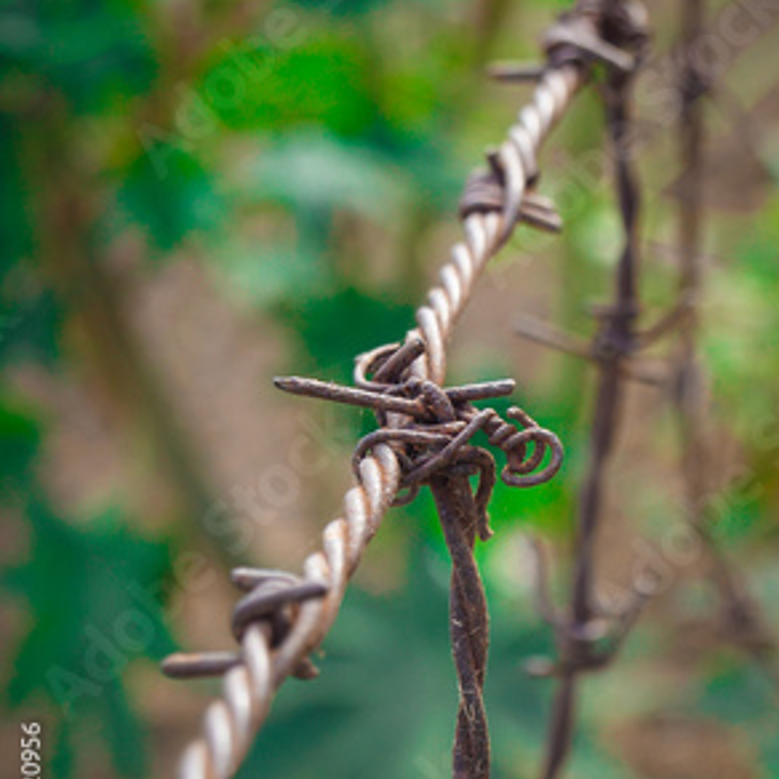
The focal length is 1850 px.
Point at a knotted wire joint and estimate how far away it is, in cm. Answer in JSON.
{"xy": [254, 609], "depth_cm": 28.1}
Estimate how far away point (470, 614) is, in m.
0.34
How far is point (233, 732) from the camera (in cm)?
26.4
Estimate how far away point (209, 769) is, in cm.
26.0
